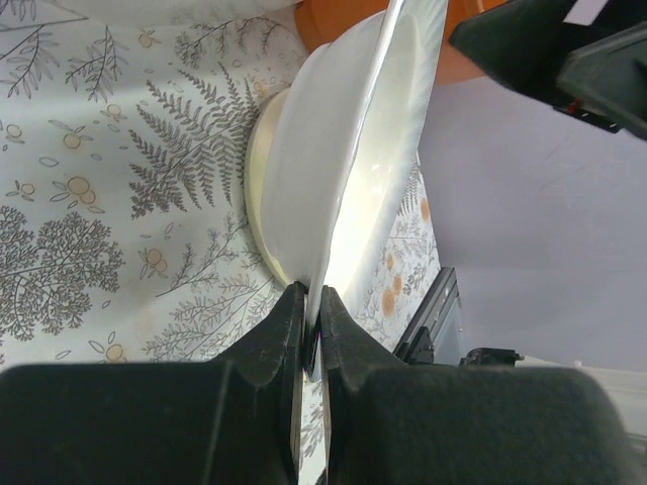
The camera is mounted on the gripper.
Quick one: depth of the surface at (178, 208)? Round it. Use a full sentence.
The surface at (178, 208) appears at a camera distance of 27 centimeters.
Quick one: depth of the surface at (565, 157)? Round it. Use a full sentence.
The surface at (565, 157) appears at a camera distance of 60 centimeters.
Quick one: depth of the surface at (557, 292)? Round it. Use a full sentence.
The surface at (557, 292) appears at a camera distance of 70 centimeters.
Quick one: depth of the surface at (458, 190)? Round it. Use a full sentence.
The surface at (458, 190) appears at a camera distance of 70 centimeters.
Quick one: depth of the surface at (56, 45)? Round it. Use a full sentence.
The surface at (56, 45) appears at a camera distance of 21 centimeters.
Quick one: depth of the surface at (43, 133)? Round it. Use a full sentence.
The surface at (43, 133) appears at a camera distance of 20 centimeters.
